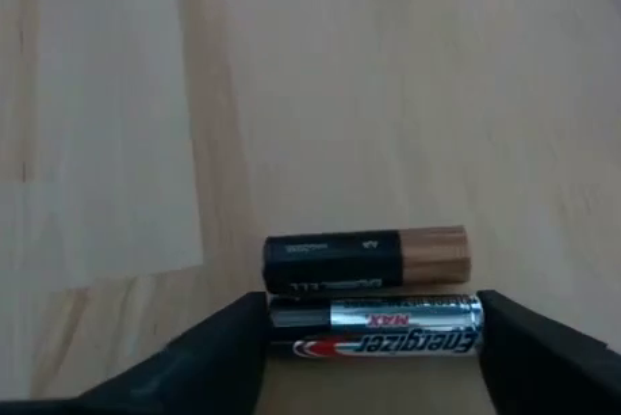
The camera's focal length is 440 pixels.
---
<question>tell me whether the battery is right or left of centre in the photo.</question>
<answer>right</answer>
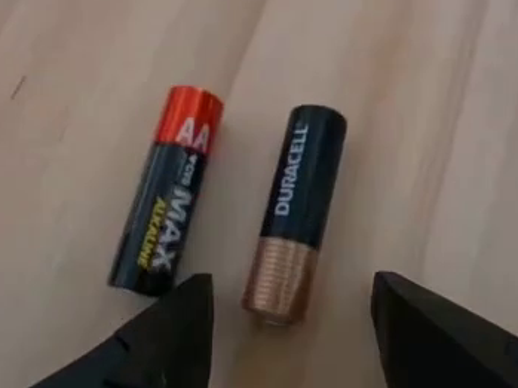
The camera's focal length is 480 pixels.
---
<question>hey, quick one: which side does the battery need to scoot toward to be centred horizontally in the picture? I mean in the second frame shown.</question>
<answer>right</answer>
